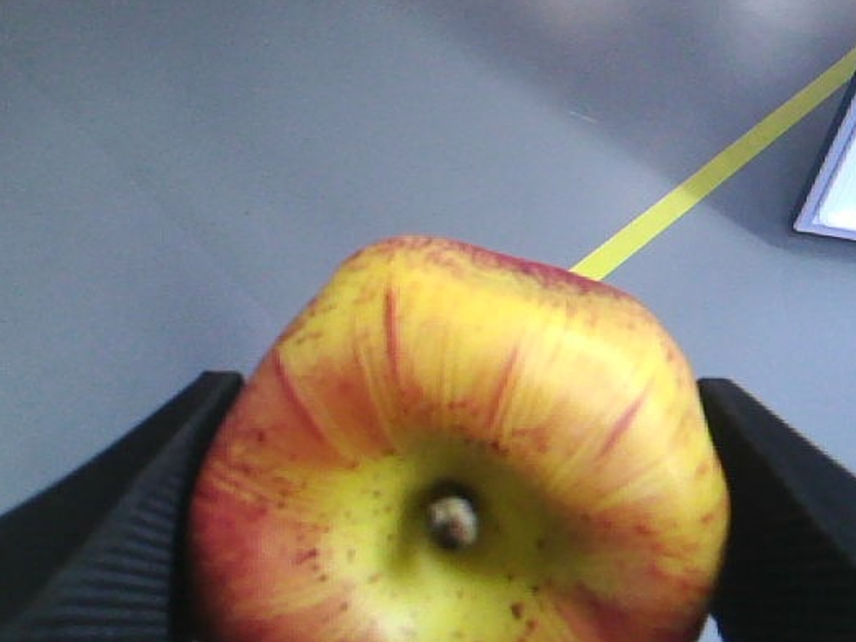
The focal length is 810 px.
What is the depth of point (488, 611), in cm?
9.9
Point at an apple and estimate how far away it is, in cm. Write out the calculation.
Location: (463, 461)
Edges: (211, 443), (710, 443)
Size in the image = 710 - 211 = 499 px
Real size ≈ 6.2 cm
Distance from the camera = focal length · real size / size in the image = 810 · 6.2 / 499 = 10.1 cm
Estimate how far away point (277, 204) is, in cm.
159.8
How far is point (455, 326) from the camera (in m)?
0.098
